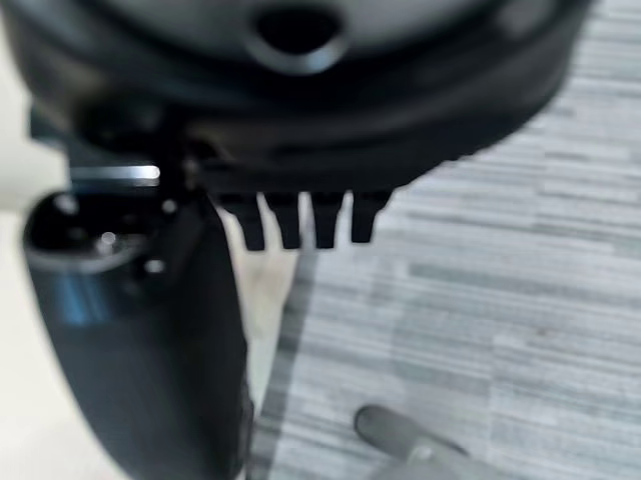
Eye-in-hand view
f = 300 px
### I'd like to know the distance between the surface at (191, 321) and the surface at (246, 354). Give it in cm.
About 4.2 centimetres.

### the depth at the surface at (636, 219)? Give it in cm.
About 61.6 centimetres.

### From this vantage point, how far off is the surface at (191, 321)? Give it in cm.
About 6.3 centimetres.

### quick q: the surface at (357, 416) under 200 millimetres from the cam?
No.

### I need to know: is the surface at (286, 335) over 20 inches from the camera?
Yes.

